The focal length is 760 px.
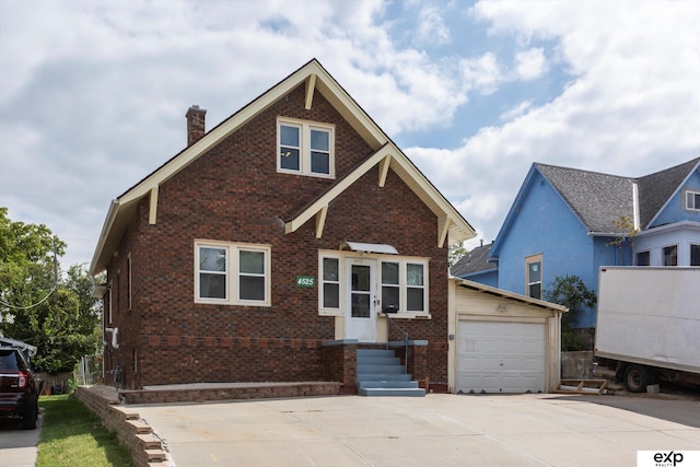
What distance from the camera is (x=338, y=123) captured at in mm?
18859

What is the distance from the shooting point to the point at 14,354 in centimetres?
1512

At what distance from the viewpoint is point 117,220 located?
59.0 ft

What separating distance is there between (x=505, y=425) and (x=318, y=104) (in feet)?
31.3

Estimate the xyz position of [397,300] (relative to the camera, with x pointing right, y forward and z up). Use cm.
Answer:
(119, 1891, -167)

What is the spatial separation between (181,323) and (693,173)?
59.7ft

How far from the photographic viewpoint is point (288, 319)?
17.5 metres

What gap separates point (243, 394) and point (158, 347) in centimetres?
231

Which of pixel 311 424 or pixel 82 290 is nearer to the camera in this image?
pixel 311 424

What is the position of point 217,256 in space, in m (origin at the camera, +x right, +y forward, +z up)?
(-3.00, 17.05, -0.52)

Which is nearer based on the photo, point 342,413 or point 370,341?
point 342,413

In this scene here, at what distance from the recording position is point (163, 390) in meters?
14.5

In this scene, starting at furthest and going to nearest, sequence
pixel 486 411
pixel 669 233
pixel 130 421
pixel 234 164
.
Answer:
pixel 669 233 → pixel 234 164 → pixel 486 411 → pixel 130 421

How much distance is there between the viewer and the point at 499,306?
20.3 metres

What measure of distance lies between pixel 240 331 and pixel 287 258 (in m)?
2.02

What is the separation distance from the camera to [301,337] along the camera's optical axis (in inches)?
691

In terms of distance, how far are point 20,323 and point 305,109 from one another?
21570mm

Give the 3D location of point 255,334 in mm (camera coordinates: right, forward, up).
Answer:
(-2135, 17062, -2271)

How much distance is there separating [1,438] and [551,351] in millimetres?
13760

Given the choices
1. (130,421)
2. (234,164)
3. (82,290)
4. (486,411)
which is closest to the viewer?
(130,421)

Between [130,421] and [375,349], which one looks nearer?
[130,421]

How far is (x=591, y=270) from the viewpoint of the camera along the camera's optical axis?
25.0m

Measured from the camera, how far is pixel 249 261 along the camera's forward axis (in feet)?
56.9
